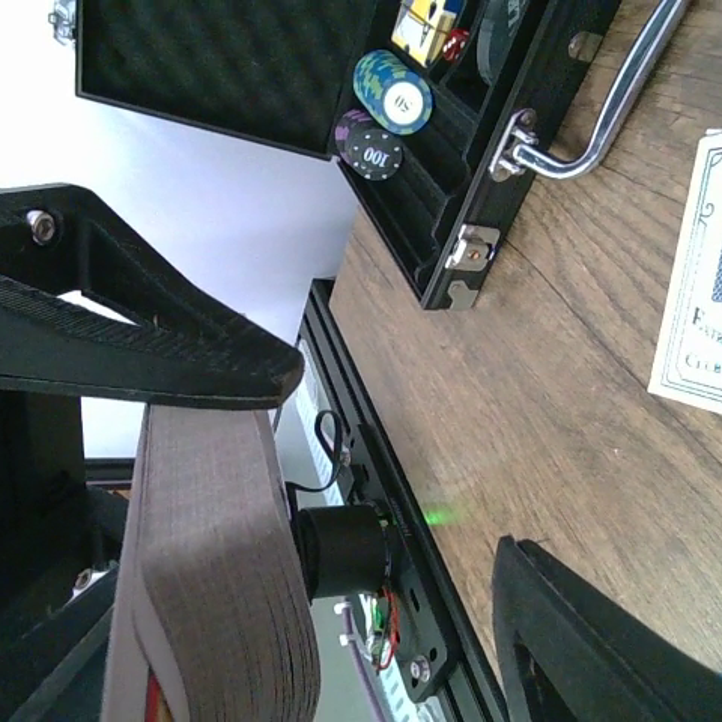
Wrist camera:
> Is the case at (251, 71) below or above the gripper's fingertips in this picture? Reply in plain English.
The case at (251, 71) appears above the gripper's fingertips in the picture.
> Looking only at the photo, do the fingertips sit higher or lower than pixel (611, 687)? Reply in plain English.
In the photo, the fingertips appear higher than pixel (611, 687).
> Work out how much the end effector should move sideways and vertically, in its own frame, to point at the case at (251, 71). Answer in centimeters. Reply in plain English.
To center the case at (251, 71) on the tool axis, the gripper moves 6.9 cm left and 8.3 cm up.
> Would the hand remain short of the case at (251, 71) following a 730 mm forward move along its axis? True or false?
false
